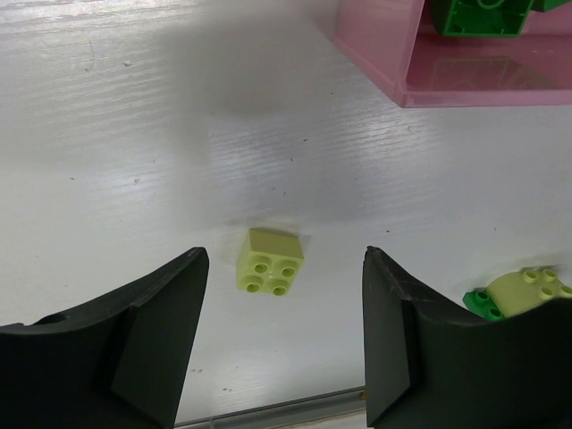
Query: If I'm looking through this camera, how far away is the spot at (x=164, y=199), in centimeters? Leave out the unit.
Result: 18.4
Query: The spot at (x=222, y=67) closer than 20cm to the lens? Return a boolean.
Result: true
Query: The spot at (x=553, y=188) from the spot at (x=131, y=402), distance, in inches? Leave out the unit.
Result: 9.9
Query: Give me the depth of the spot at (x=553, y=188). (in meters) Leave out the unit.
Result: 0.217
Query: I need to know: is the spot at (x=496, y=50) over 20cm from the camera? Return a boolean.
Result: false
